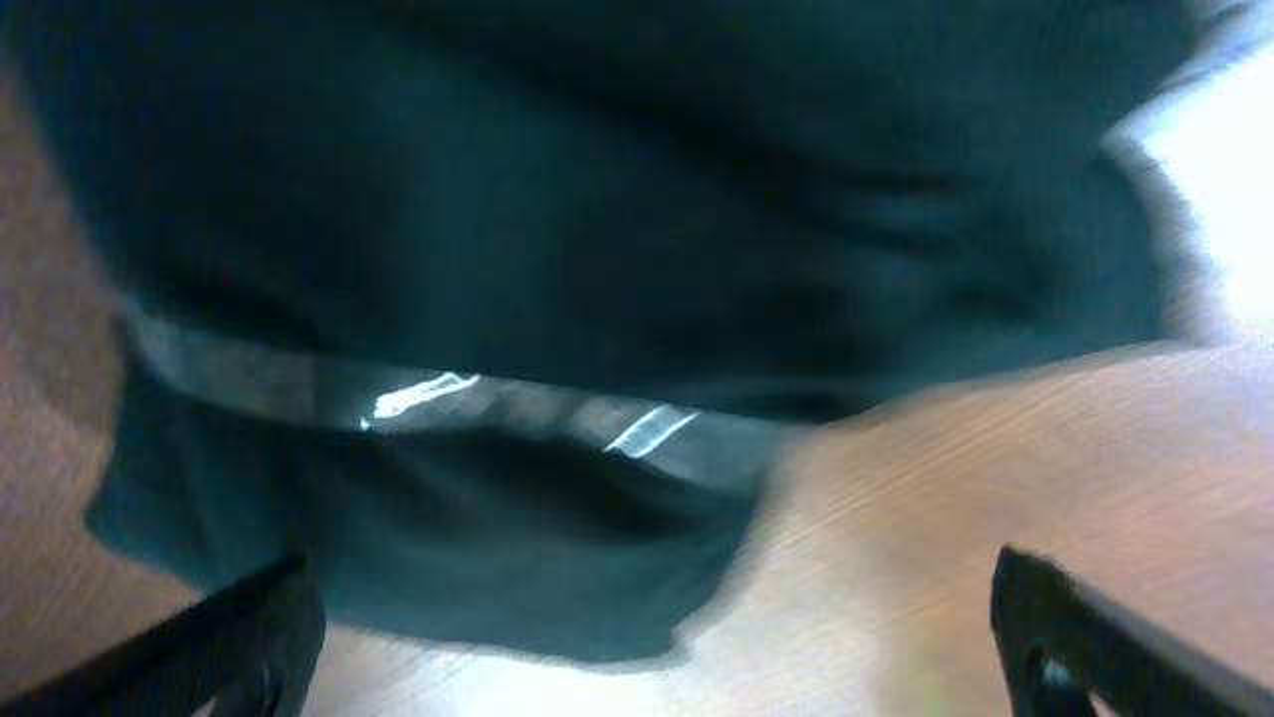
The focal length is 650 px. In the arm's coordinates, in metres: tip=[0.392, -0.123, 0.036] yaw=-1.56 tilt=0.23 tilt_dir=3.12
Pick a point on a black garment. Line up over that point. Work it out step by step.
Black garment: at (771, 210)
Spot straight below the gripper: (633, 387)
Offset right in the picture ~ 0.022 m
Offset up in the picture ~ 0.039 m
Picture right, in the arm's axes = (cos(yaw), sin(yaw)) = (cos(-1.56), sin(-1.56)) = (0.011, -1.000)
Picture up, in the arm's axes = (-sin(yaw), cos(yaw)) = (1.000, 0.011)
Move = offset right * picture right + offset up * picture up = 0.022 * (0.011, -1.000) + 0.039 * (1.000, 0.011) = (0.039, -0.022) m
New position = tip + move = (0.392, -0.123) + (0.039, -0.022) = (0.431, -0.145) m
Distance to move = sqrt(0.039**2 + (-0.022)**2) = 0.045 m
Lined up before the move (within 0.02 m)? 0.045 >= 0.02, so no
